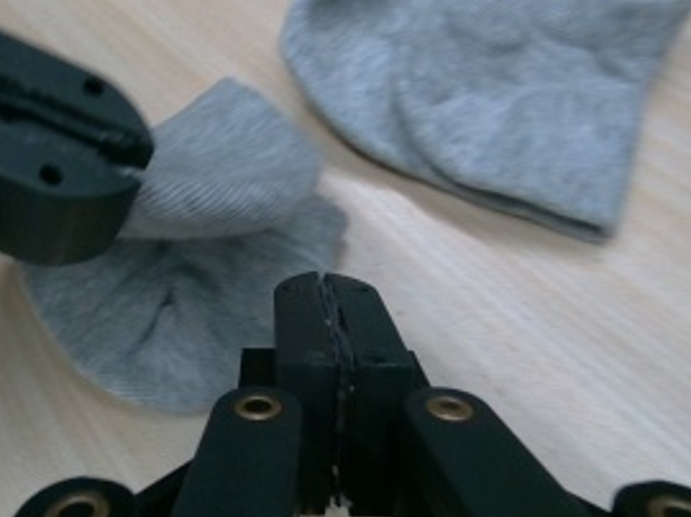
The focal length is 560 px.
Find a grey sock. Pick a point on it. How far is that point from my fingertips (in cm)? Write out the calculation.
Where the fingertips would meet: at (316, 316), depth ≈ 11.2 cm
Grey sock: at (154, 310), depth ≈ 13.6 cm
Forward = object depth - fingertip depth = 13.6 - 11.2 = 2.4 cm
Right of the fingertips ≈ -3.8 cm
Down from the fingertips ≈ 0.0 cm
Total distance = √(forward² + right² + down²) = √(2.4² + (-3.8)² + 0.0²) = 4.5 cm
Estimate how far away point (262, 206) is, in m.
0.110
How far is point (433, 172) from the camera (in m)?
0.141
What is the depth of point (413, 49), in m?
0.150
